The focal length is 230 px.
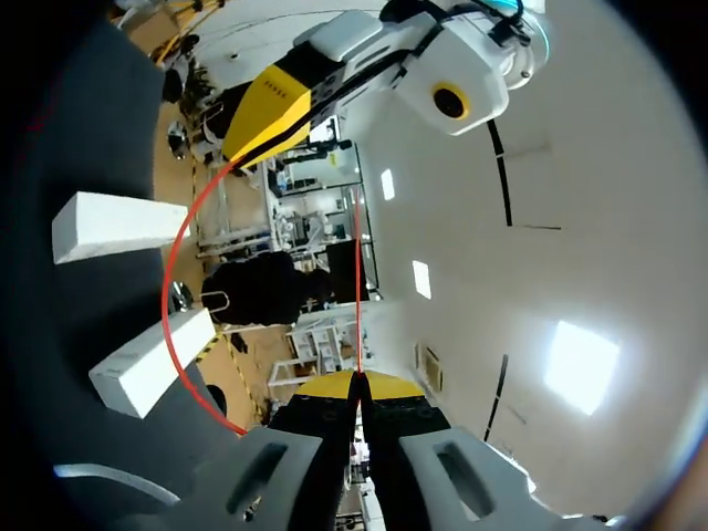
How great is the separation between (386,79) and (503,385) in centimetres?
268.8

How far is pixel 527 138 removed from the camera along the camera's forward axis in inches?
46.20

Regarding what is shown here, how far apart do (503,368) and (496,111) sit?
8.376ft

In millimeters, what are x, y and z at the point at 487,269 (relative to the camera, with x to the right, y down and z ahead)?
(1284, -12, 2111)

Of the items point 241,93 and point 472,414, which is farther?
point 472,414

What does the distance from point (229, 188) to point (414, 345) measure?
4487 mm

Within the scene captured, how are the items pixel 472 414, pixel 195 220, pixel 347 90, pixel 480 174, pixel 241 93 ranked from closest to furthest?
pixel 347 90, pixel 241 93, pixel 195 220, pixel 480 174, pixel 472 414

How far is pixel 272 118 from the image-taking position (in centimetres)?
8.1

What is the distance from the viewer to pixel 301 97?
77 millimetres

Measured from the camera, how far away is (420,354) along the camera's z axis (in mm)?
4365

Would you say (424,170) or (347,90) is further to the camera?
(424,170)

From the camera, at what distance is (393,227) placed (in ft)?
15.736

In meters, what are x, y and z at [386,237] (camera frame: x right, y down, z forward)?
(0.616, -0.770, 5.356)

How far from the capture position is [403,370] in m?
5.177

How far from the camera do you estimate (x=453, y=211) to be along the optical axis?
100.44 inches

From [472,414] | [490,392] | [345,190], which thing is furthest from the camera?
[345,190]

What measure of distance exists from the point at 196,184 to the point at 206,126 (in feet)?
2.218

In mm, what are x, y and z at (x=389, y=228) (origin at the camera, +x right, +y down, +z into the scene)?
(656, -924, 5047)

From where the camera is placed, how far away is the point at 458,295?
9.041ft

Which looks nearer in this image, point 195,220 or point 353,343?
point 195,220

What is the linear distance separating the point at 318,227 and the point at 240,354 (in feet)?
6.351

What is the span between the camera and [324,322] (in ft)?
15.716

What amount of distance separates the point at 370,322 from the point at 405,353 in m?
1.174
